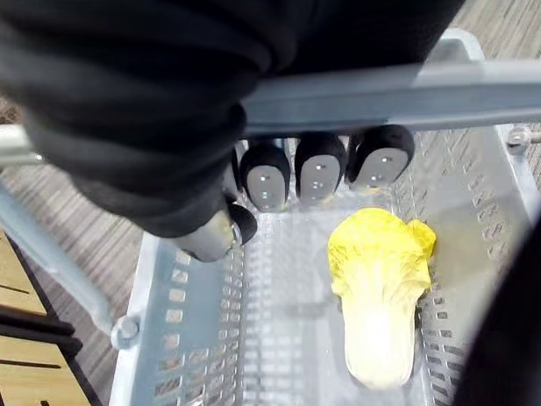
Given the surface at [446, 360] and the surface at [508, 80], return the one farther from the camera. -> surface at [446, 360]
Camera-to-surface at [211, 181] range? In inches, please. Digits only. -> 2.5
How much extra distance from the camera does the surface at [415, 384] have compared with the surface at [249, 130]? In inches, please. Digits only. -> 6.7
Length of the straight line joining the surface at [415, 384] and the surface at [249, 130]? In inches, please. Digits only. -> 11.8
From the camera, how far is the surface at [266, 107]? In inches, please. Digits only. -> 2.9
